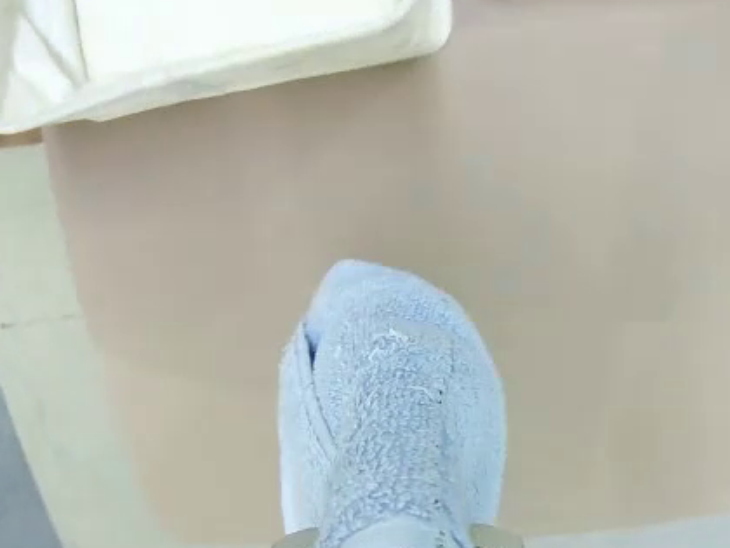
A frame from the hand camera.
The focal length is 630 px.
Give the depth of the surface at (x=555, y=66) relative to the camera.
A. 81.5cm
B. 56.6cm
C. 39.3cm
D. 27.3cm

C

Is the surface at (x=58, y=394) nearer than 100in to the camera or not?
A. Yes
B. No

A

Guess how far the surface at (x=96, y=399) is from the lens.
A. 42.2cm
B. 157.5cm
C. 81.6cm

B

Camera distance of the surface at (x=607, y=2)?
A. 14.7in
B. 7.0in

A

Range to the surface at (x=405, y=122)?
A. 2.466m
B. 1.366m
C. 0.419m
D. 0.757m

C

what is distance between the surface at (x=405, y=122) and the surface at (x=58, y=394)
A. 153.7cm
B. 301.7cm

A

